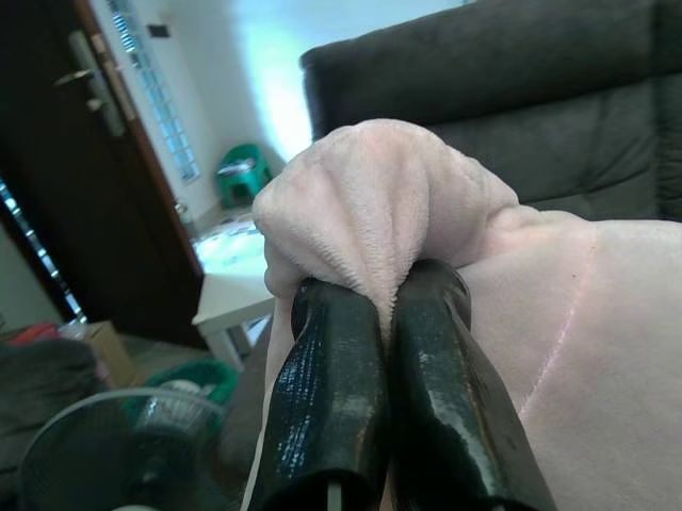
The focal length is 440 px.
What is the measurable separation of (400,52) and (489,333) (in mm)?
875

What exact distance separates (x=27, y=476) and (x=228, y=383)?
47.7 centimetres

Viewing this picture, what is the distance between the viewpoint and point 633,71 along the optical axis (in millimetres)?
843

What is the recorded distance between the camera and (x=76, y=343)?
0.834 metres

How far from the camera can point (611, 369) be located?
90 millimetres

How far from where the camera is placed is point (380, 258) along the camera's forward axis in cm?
8.0

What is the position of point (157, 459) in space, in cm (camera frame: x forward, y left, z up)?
(66.0, 28.9, -32.2)

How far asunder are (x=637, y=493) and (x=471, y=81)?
0.889 meters

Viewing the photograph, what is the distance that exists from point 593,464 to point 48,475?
73.6cm

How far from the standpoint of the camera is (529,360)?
9.6 centimetres

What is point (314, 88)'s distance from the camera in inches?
36.71

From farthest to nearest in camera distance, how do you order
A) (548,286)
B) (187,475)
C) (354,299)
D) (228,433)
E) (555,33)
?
1. (555,33)
2. (187,475)
3. (228,433)
4. (548,286)
5. (354,299)

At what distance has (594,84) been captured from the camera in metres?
0.853

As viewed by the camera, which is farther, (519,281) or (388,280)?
(519,281)

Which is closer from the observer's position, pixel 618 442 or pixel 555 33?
pixel 618 442

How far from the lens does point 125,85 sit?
1250 millimetres

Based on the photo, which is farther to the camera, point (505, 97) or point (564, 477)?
point (505, 97)

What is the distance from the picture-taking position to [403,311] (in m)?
0.073

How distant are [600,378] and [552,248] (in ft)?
0.110

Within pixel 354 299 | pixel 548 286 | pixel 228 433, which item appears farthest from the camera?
pixel 228 433

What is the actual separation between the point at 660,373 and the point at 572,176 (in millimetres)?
890

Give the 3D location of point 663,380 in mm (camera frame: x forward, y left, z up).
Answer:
(86, -64, -26)

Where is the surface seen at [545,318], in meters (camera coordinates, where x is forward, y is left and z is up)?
(0.099, -0.047, -0.016)
